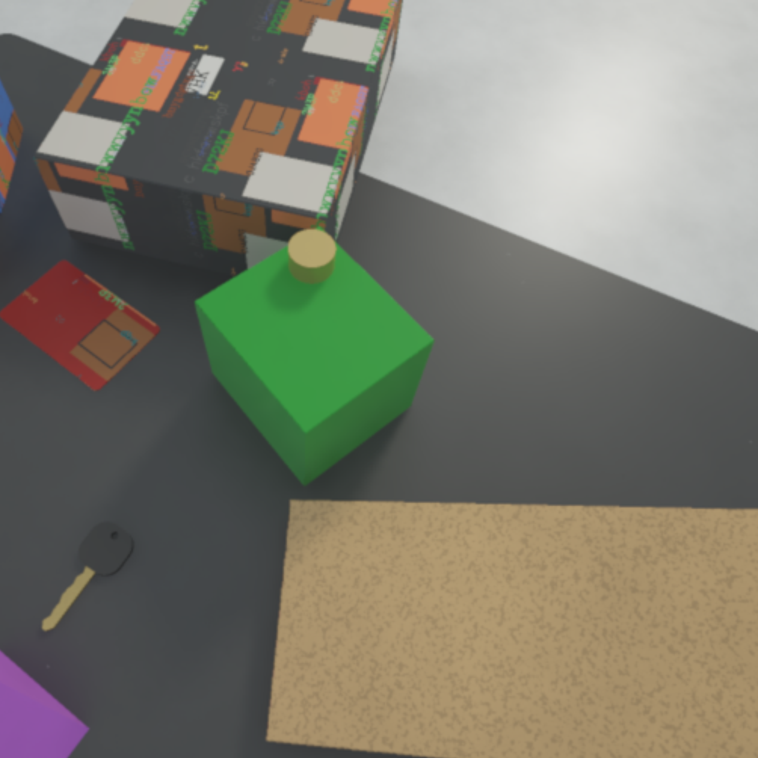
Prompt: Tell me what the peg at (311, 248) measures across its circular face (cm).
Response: 2

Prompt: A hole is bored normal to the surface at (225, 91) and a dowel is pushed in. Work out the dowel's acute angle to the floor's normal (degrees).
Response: 0

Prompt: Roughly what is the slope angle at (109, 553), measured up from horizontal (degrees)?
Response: 0

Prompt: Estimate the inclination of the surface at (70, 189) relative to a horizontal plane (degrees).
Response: 90

